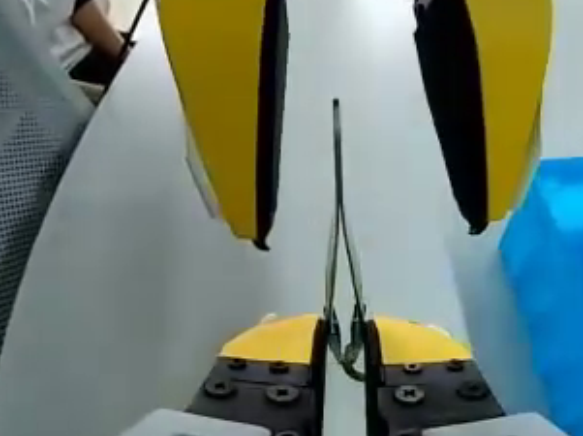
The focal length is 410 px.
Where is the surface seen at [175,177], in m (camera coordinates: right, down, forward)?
(-0.069, -0.022, 0.237)

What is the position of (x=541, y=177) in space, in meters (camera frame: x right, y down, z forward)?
(0.110, -0.014, 0.157)

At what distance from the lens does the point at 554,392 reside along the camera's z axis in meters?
0.134

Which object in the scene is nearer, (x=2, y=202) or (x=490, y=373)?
(x=490, y=373)

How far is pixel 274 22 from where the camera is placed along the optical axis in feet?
0.204

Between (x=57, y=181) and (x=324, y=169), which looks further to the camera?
(x=57, y=181)

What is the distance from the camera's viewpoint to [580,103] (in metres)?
0.261

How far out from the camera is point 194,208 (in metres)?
0.223

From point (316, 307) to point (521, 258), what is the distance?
0.096 metres

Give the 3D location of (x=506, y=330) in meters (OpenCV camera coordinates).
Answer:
(0.096, 0.057, 0.167)

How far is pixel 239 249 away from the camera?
20.5cm

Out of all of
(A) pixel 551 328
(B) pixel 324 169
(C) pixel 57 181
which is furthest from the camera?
(C) pixel 57 181

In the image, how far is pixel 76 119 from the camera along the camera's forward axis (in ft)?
0.897

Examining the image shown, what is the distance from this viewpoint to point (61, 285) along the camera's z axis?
19.3 cm

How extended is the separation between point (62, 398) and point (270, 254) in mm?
128

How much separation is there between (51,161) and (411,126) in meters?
0.252

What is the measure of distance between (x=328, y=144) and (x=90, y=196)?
0.499 feet

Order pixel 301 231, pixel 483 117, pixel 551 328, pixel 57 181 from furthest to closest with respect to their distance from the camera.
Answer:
pixel 57 181, pixel 301 231, pixel 551 328, pixel 483 117

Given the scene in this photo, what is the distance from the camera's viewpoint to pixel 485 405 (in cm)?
6.8

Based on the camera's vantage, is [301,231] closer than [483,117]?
No

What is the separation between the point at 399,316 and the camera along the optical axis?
17.8cm

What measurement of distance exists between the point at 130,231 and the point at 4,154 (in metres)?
0.109

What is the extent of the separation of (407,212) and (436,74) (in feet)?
0.466
